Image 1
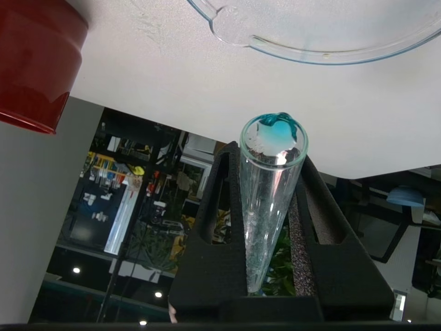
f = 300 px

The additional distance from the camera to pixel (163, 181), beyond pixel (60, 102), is 205.3 centimeters.
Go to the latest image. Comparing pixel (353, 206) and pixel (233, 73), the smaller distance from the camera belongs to pixel (233, 73).
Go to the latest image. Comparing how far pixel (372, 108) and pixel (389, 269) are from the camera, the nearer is pixel (372, 108).
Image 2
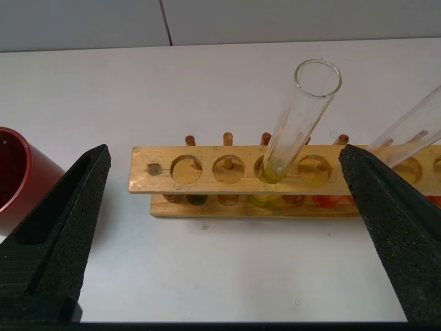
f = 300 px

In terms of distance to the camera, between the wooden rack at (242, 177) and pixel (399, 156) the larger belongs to the wooden rack at (242, 177).
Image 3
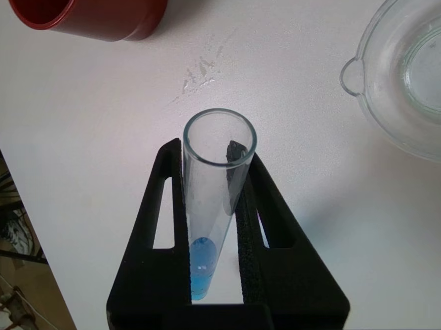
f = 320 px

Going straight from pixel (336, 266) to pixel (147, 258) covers 18.1 centimeters.
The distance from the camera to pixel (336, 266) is 22.5 centimeters.
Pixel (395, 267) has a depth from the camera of 21.0 centimeters.
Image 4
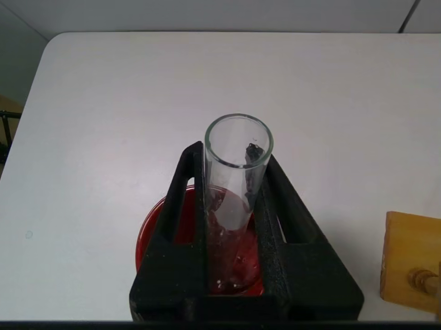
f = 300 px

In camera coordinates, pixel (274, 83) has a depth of 28.4 centimeters.
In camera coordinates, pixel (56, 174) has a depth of 31.4 centimeters.
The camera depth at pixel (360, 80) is 26.7 centimeters.
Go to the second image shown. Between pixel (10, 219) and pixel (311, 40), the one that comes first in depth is pixel (10, 219).
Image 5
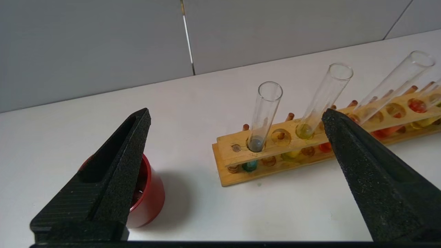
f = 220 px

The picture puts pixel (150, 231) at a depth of 28.8 centimeters.
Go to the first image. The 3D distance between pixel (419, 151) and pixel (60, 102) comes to 32.2 centimeters.
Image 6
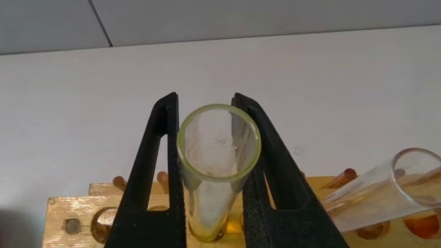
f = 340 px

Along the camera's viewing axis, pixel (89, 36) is 35.1 centimeters out.
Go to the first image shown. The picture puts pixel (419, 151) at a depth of 28.0 centimeters.
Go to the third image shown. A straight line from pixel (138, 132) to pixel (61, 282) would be 23.1 centimeters long.
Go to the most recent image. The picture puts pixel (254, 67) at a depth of 35.5 centimeters.
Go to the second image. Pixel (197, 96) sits 34.5 centimeters from the camera.
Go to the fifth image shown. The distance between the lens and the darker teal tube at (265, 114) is 18.3 centimeters.
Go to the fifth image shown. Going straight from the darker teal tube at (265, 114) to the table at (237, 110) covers 20.1 centimeters.
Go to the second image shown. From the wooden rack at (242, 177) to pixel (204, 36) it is 22.6 centimeters.
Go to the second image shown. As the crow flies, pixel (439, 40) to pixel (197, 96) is 29.2 centimeters.
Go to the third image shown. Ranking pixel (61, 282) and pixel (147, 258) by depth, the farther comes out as pixel (61, 282).
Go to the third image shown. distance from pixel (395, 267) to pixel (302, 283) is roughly 16.6 centimeters
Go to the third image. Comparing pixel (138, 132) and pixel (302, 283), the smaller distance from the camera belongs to pixel (302, 283).
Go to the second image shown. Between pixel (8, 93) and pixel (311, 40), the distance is 38.8 centimeters.
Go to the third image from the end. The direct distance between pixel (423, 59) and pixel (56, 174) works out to 37.1 centimeters.
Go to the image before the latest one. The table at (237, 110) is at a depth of 38.4 centimeters.
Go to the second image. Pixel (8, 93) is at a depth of 35.9 centimeters.
